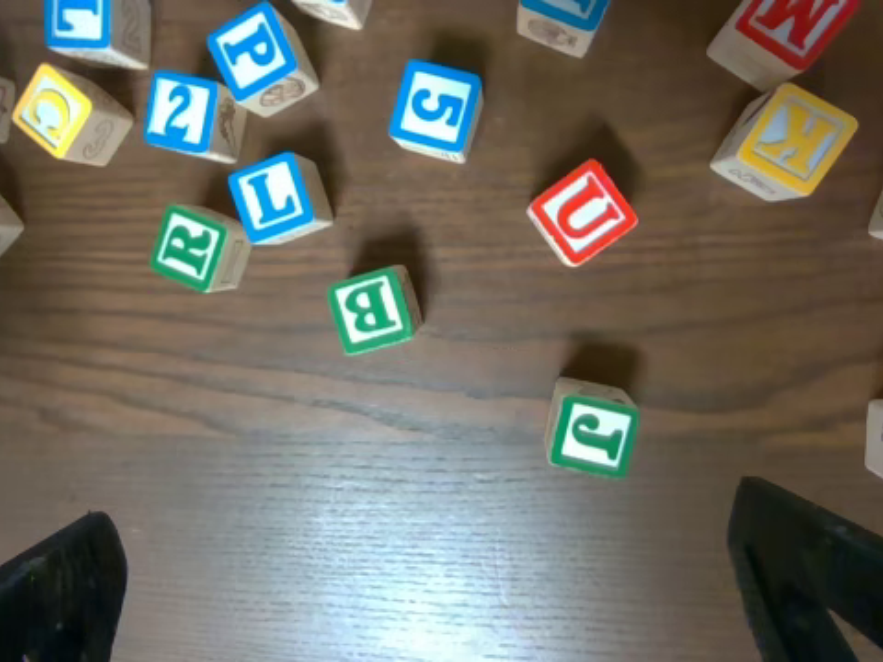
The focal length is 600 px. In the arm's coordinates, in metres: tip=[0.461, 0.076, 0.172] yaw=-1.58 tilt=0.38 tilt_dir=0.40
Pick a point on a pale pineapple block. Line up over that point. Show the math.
Pale pineapple block: pixel (70, 116)
Where the gripper would land: (469, 372)
Error right in the image ≈ -0.167 m
Error up in the image ≈ 0.110 m
Image right, in the arm's axes = (cos(yaw), sin(yaw)) = (cos(-1.58), sin(-1.58)) = (-0.009, -1.000)
Image up, in the arm's axes = (-sin(yaw), cos(yaw)) = (1.000, -0.009)
Move = error right · image right + error up · image up = -0.167 · (-0.009, -1.000) + 0.110 · (1.000, -0.009) = (0.112, 0.166) m
Target = tip + move = (0.461, 0.076) + (0.112, 0.166) = (0.573, 0.242) m
Distance to move = √(0.112² + 0.166²) = 0.200 m
Lined up before moving (within 0.02 m)? 0.200 ≥ 0.02, so no
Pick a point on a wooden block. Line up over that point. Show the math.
Wooden block: pixel (372, 300)
Where the gripper would land: (469, 372)
Error right in the image ≈ -0.037 m
Error up in the image ≈ 0.034 m
Image right, in the arm's axes = (cos(yaw), sin(yaw)) = (cos(-1.58), sin(-1.58)) = (-0.009, -1.000)
Image up, in the arm's axes = (-sin(yaw), cos(yaw)) = (1.000, -0.009)
Move = error right · image right + error up · image up = -0.037 · (-0.009, -1.000) + 0.034 · (1.000, -0.009) = (0.034, 0.037) m
Target = tip + move = (0.461, 0.076) + (0.034, 0.037) = (0.495, 0.113) m
Distance to move = √(0.034² + 0.037²) = 0.050 m
Lined up before moving (within 0.02 m)? 0.050 ≥ 0.02, so no
